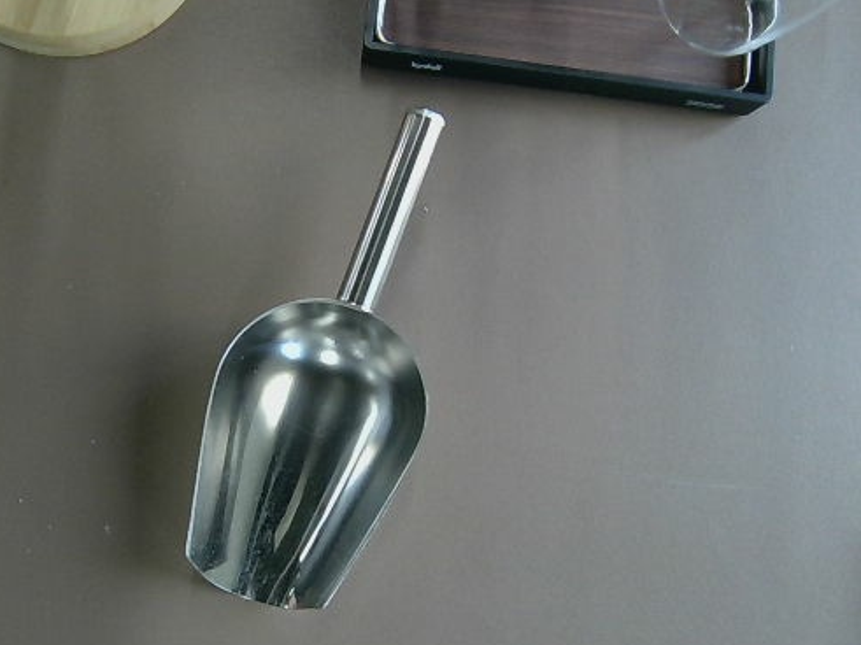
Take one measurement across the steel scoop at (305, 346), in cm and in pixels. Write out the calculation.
Physical size ≈ 8.2 cm
Edge pixels: (241, 330), (420, 375)
Apparent size = √((420 − 241)² + (375 − 330)²) = 185 px
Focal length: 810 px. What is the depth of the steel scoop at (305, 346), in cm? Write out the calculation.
Distance = focal length × physical size / apparent size = 810 × 8.2 / 185 = 35.9 cm
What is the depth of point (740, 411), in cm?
41.1
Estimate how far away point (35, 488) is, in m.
0.391
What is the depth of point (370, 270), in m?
0.362
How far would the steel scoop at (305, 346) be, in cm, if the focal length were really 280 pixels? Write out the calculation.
Distance = focal length × physical size / apparent size = 280 × 8.2 / 185 = 12.4 cm
